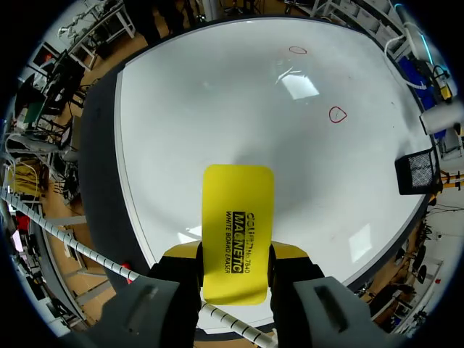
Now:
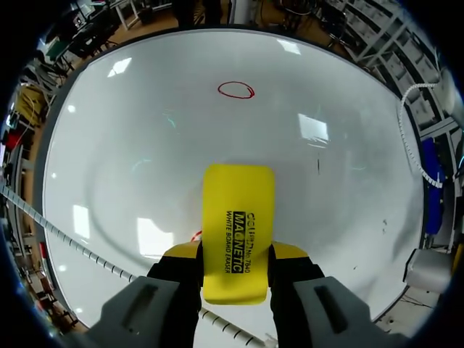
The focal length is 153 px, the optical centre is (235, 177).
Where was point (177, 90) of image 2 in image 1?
[268, 52]
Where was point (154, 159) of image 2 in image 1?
[287, 83]
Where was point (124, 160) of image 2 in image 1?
[265, 88]
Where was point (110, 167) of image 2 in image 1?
[254, 94]
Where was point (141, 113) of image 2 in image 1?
[254, 64]
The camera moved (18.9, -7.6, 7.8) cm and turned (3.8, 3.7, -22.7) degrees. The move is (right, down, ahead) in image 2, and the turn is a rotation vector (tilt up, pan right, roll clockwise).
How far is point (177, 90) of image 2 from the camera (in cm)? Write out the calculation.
Same point in image 1: (268, 52)
Lens distortion: too large to triangulate
Estimated depth ≈ 14.2 cm
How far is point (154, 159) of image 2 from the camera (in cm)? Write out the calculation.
Same point in image 1: (287, 83)
Lens distortion: too large to triangulate
Estimated depth ≈ 12.9 cm
